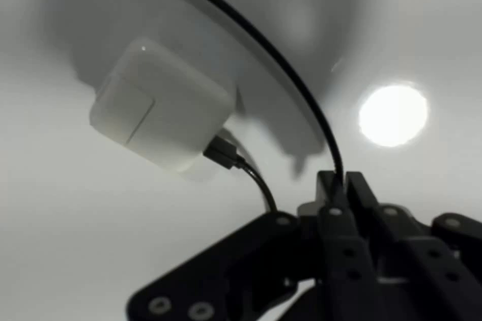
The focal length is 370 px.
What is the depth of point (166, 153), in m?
0.15
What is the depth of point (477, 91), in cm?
18.6
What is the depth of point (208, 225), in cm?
21.7
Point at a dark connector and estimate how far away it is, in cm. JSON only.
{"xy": [222, 152], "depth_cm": 17.5}
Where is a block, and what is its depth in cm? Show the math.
Location: (165, 108)
Edges: (110, 74), (208, 143)
Size in the image = √((208 - 110)² + (143 - 74)²) = 120 px
Physical size ≈ 4.4 cm
Distance = focal length · physical size / size in the image = 370 · 4.4 / 120 = 13.6 cm
